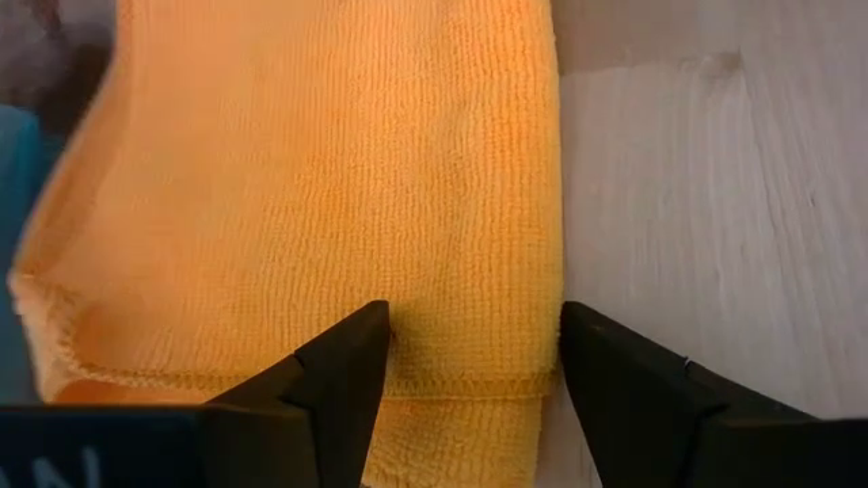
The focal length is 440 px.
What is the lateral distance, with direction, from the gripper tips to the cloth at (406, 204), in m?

I'd say 0.019 m to the left.

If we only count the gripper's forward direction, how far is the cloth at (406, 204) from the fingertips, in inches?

Still 0.7 in.

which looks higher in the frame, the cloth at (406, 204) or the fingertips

In the frame, the cloth at (406, 204) appears higher than the fingertips.

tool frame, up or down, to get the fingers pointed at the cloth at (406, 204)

Move up.

